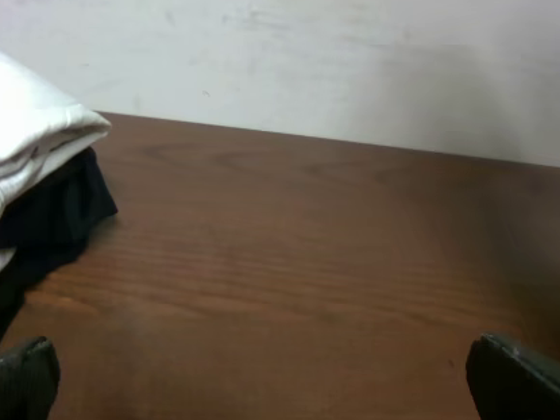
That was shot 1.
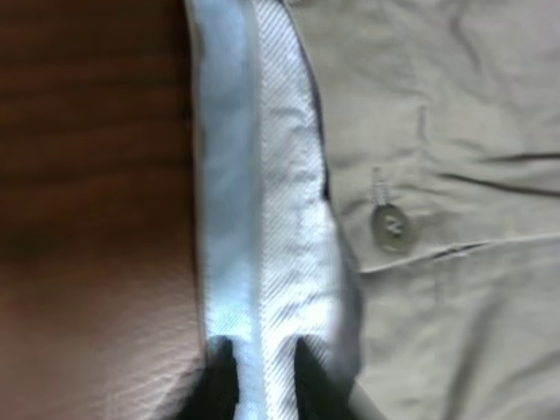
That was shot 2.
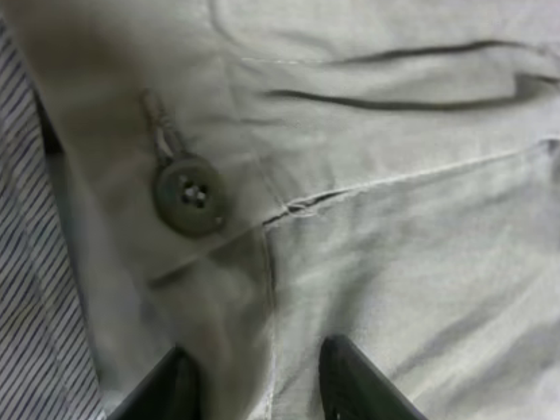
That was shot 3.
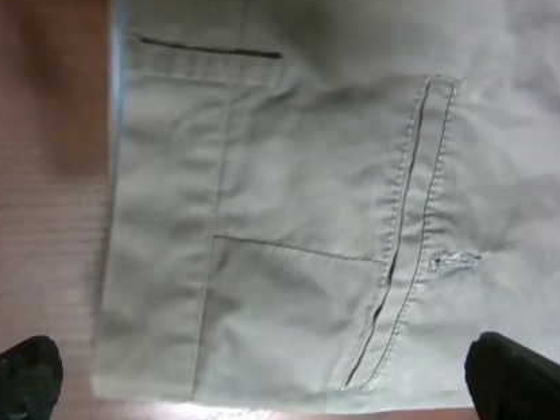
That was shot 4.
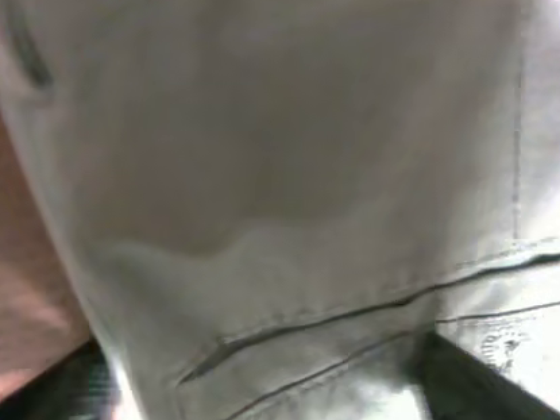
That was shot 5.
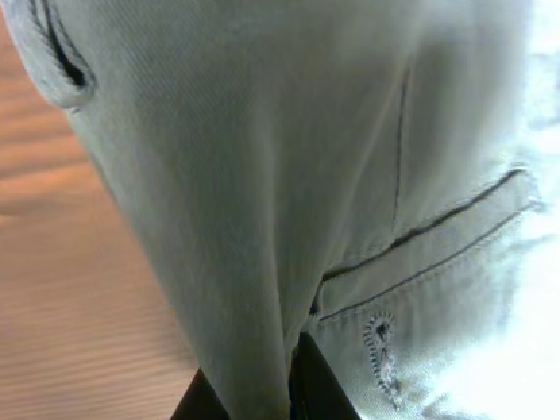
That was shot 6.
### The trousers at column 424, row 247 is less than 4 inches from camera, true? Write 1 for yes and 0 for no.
0

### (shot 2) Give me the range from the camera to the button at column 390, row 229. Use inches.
6.1

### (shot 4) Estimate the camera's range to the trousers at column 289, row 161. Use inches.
6.5

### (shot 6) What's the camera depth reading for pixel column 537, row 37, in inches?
7.4

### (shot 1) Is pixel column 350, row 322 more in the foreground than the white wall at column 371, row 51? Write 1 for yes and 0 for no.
1

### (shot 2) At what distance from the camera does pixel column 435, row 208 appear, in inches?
6.3

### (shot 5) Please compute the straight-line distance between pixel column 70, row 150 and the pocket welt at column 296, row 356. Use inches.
2.5

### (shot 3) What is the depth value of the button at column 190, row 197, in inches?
3.6

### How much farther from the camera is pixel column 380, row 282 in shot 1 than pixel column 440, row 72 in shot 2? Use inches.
9.2

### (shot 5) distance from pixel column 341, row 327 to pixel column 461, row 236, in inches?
1.3

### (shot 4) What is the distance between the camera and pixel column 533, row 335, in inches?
8.5

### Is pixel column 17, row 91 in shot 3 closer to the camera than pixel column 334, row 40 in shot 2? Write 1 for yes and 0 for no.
1

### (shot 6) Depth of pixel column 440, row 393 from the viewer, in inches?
7.9

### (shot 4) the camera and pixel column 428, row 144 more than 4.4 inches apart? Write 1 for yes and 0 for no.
1

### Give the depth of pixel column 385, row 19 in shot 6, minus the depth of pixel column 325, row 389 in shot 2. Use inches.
4.7

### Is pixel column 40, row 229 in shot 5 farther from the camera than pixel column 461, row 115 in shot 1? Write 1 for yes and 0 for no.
0

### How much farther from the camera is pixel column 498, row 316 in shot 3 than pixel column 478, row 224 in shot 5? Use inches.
1.7

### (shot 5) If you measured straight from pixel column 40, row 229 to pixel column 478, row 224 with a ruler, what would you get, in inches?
3.5

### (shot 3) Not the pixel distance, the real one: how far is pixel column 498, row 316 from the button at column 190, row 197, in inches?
4.0

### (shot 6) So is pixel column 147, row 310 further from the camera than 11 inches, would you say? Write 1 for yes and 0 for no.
0

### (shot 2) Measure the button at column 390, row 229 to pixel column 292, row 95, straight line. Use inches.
2.2

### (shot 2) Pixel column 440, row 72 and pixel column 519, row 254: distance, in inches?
2.9

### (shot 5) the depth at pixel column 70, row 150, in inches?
3.1

